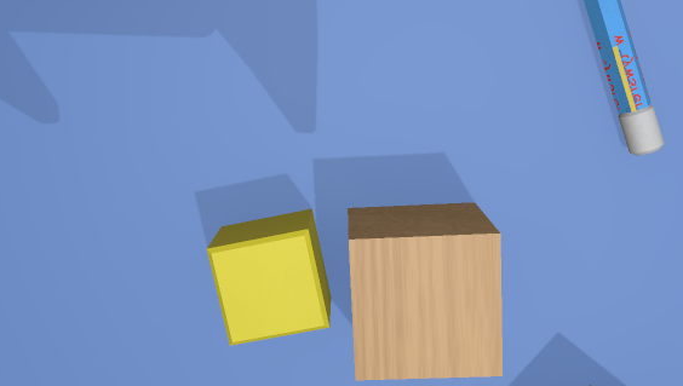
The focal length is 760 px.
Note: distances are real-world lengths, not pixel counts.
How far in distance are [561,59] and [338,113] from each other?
68mm

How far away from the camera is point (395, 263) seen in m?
0.20

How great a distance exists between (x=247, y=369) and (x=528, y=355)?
0.09 m

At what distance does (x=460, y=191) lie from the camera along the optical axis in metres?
0.24

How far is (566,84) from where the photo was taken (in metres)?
0.23

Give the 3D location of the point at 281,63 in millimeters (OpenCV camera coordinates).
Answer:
(-18, -39, 230)

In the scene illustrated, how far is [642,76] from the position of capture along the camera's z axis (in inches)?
8.85

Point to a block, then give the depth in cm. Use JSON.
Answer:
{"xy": [270, 277], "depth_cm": 21.2}

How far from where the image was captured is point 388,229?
209mm

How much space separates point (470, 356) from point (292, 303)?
50 millimetres

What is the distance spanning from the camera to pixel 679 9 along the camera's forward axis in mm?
227

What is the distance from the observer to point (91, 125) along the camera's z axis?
0.766 feet

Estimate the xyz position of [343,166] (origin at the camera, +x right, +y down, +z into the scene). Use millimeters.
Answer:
(1, -8, 236)

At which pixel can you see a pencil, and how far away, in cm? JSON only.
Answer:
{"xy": [607, 17], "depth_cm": 21.8}

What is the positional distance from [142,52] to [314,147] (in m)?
0.06

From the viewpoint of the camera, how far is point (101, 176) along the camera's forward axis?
9.32 inches
